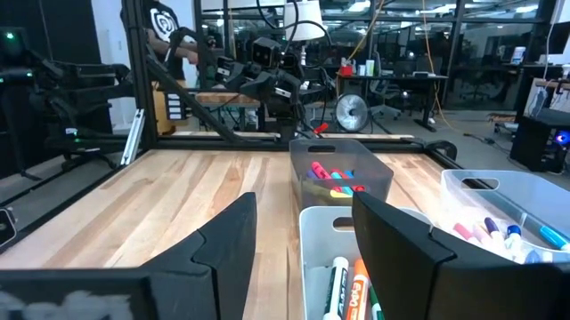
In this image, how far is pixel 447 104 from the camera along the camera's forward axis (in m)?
4.759

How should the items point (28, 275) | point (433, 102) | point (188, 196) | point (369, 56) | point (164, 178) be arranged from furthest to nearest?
point (433, 102) → point (369, 56) → point (164, 178) → point (188, 196) → point (28, 275)

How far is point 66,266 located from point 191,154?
1.343ft

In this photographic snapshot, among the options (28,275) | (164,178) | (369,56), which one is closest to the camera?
(28,275)

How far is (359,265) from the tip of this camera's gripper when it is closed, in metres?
0.237

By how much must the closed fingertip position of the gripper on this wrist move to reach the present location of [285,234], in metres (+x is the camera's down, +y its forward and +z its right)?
(0.088, 0.304, -0.007)

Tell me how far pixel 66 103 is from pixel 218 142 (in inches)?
16.41

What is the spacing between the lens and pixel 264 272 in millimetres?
341

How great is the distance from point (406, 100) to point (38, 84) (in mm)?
4566

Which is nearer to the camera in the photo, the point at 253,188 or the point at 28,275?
the point at 28,275

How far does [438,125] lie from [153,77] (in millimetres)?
4611

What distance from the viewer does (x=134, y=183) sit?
22.19 inches

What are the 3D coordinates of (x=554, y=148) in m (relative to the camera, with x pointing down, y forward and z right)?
(-0.110, 2.745, 2.596)

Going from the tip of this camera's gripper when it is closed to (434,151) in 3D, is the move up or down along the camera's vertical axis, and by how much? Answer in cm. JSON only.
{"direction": "up", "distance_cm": 3.8}

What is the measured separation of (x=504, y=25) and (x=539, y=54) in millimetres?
632

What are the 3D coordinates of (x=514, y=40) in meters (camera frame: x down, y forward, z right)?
(-1.757, 4.228, 3.411)

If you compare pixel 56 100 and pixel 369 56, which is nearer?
pixel 56 100

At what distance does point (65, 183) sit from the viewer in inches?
94.92

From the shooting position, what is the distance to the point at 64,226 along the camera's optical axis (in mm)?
424

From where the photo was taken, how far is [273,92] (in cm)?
59.9

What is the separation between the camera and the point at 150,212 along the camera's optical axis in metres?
0.464

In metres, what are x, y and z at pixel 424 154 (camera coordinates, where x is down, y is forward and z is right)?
(-0.014, 0.747, 0.366)

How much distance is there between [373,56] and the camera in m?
4.048

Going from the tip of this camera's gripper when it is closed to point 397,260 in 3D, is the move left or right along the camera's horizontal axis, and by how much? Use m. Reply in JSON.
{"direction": "right", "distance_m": 0.022}

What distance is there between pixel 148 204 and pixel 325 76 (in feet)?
2.043

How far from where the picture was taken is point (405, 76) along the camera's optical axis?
13.519 ft

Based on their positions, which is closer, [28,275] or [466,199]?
[28,275]
